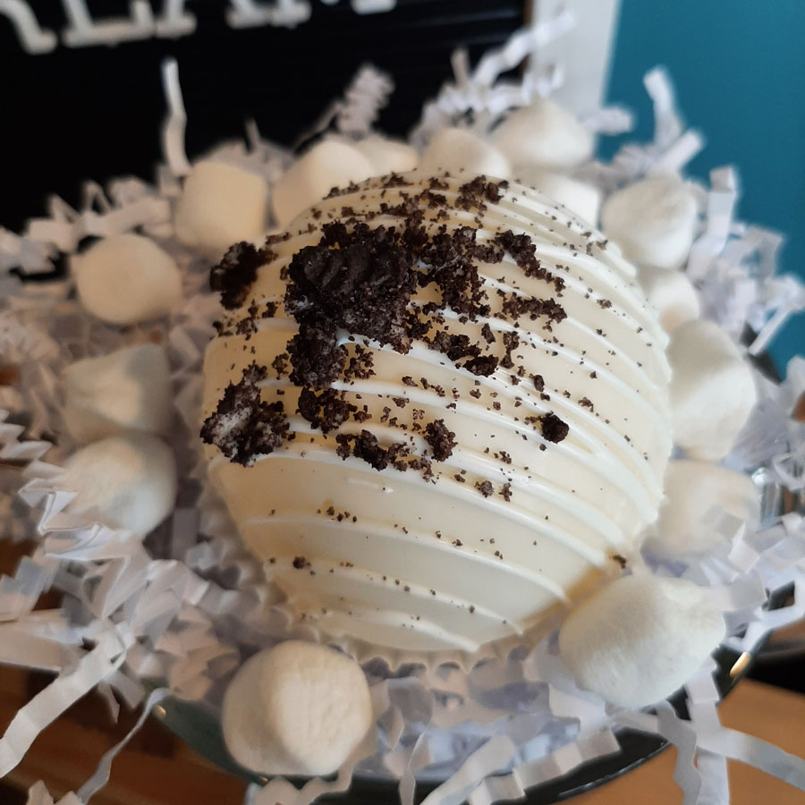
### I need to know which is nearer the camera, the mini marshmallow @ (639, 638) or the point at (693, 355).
The mini marshmallow @ (639, 638).

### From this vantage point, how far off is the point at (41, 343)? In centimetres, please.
13.8 centimetres.

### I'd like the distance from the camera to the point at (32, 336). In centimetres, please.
13.7 centimetres.

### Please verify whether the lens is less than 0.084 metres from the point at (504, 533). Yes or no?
No.

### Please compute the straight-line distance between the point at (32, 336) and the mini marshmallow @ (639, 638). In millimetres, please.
78 millimetres.

